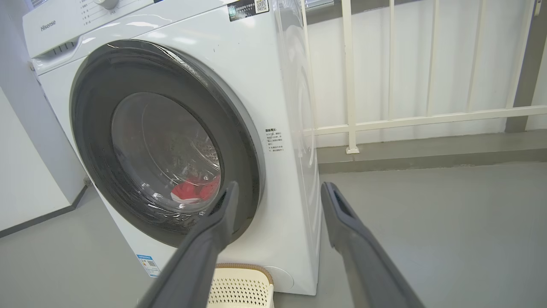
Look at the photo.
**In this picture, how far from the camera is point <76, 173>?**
Somewhere near 1565 millimetres.

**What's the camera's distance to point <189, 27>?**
Around 345 millimetres.

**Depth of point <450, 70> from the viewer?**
Depth: 955 millimetres.

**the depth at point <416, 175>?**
About 943 millimetres from the camera.

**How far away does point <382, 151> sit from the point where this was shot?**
It's 1097 millimetres away.

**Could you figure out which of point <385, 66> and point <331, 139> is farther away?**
I'd go with point <331, 139>.

